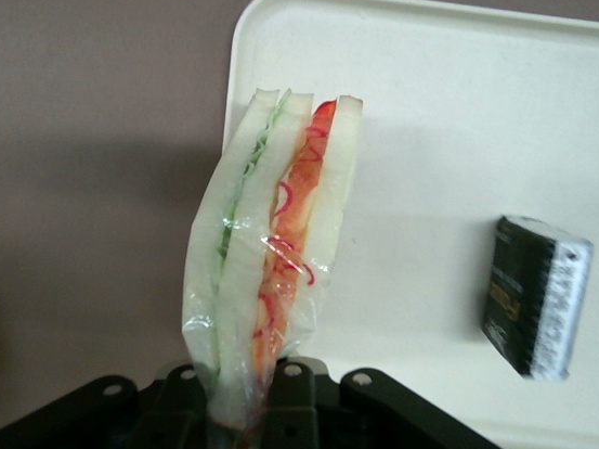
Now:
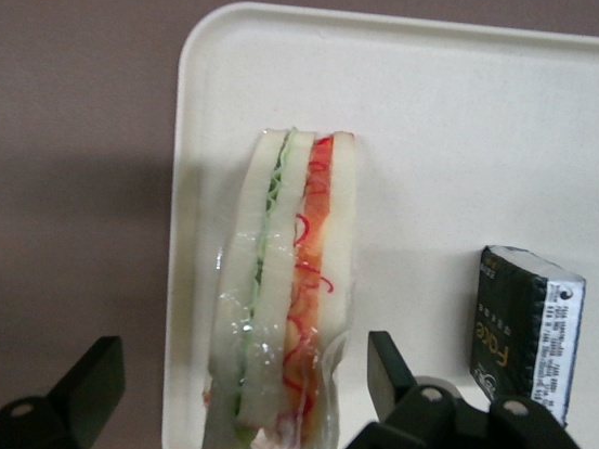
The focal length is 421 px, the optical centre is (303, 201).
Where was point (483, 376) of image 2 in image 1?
[494, 330]
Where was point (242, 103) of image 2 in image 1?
[286, 76]
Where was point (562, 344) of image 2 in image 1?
[569, 301]
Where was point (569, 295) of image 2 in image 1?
[577, 257]
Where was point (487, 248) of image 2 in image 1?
[504, 218]
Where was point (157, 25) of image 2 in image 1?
[212, 2]
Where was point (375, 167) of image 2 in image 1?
[404, 139]
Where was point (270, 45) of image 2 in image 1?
[314, 23]
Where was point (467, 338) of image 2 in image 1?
[481, 299]
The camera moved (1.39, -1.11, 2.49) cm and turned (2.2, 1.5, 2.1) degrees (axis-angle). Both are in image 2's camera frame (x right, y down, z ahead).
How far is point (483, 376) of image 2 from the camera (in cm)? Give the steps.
Same point in image 1: (494, 330)
Lens distortion: small
Corrected for the turn = (494, 330) rotated by (-2.2, -1.5, -2.1) degrees = (488, 339)
Shift in y = 339 − 376 = -37 px
Pixels from centre = 339 − 201 = 138 px
Depth = (focal length × move down − pixels from centre × move ahead) / shift = (421 × (-1.11) − 138 × 2.49) / (-37) = (-467.31 − 343.62) / (-37) = -810.93 / (-37) = 21.9 cm
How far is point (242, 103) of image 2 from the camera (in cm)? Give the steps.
Same point in image 1: (286, 76)
Lens distortion: small
Corrected for the turn = (286, 76) rotated by (-2.2, -1.5, -2.1) degrees = (271, 94)
Shift in x = 271 − 242 = 29 px
Pixels from centre = 271 − 303 = -32 px
Depth = (focal length × move right − pixels from centre × move ahead) / shift = (421 × 1.39 − (-32) × 2.49) / 29 = (585.19 − (-79.68)) / 29 = 664.87 / 29 = 22.9 cm
